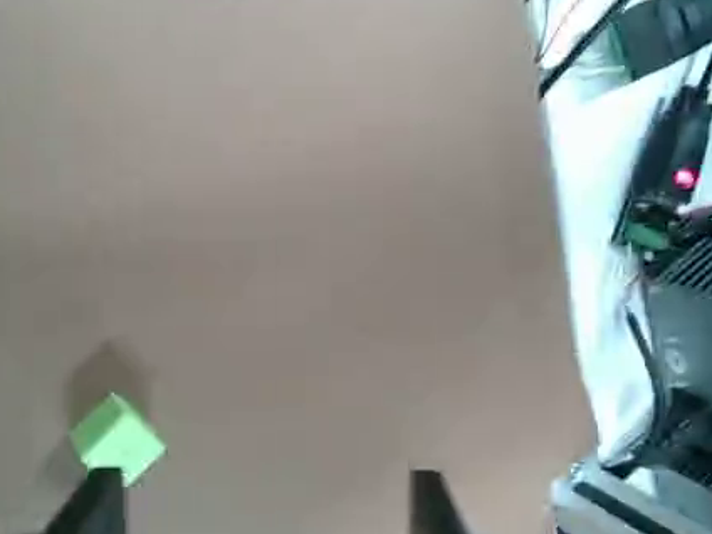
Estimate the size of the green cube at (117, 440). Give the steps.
Real span ≈ 2.2 cm
Edges: (89, 470), (142, 416)
Span in pixels = √((142 - 89)² + (470 - 416)²) = 76 px
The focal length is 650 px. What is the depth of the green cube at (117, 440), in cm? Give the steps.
Distance from the camera = focal length × real span / span in pixels = 650 × 2.2 / 76 = 18.8 cm
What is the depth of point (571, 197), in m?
0.314
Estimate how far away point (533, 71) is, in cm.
28.0
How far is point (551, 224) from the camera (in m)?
0.310
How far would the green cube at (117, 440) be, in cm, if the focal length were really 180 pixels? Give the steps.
Distance from the camera = focal length × real span / span in pixels = 180 × 2.2 / 76 = 5.2 cm
